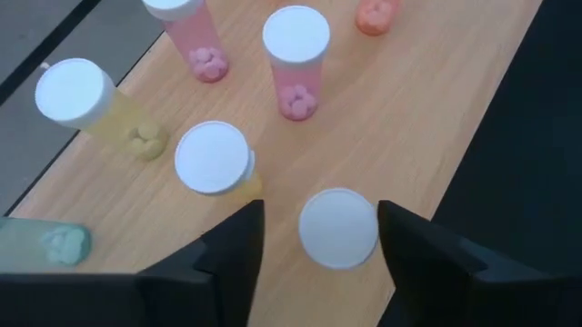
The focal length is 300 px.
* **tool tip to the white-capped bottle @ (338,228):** 0.5 in.
